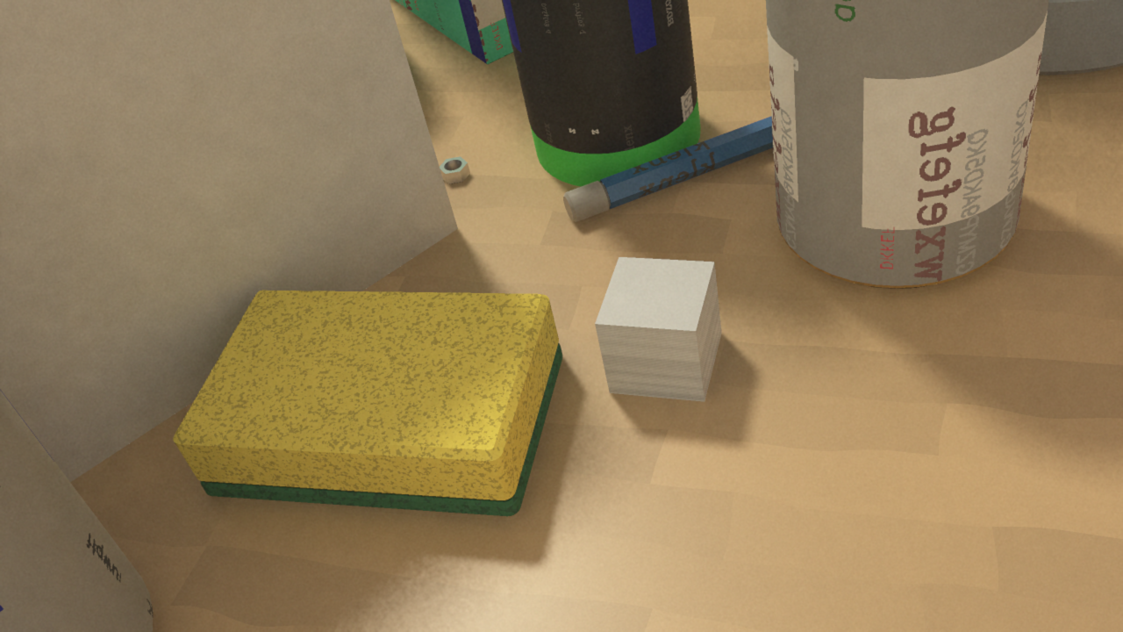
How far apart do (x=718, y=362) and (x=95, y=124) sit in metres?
0.184

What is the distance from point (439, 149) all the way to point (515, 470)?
180mm

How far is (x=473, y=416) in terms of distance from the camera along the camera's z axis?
291 millimetres

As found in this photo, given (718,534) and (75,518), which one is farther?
(718,534)

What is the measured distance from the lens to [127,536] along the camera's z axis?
31.6 cm

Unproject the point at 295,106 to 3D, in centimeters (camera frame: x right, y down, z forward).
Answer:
(-7.9, -6.2, 33.0)

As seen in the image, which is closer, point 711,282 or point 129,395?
point 711,282

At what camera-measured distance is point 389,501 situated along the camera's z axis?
30.4 cm

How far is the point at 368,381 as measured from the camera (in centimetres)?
30.7

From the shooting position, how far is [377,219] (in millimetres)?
369

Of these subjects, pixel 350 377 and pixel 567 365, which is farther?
pixel 567 365

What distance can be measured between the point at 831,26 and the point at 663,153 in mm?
117

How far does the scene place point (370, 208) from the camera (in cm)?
36.5

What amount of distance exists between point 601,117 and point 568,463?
5.05 inches

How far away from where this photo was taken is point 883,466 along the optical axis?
289 mm

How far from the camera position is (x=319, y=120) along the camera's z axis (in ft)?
1.109

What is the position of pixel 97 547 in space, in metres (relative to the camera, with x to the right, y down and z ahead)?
(-0.111, 0.055, 0.265)
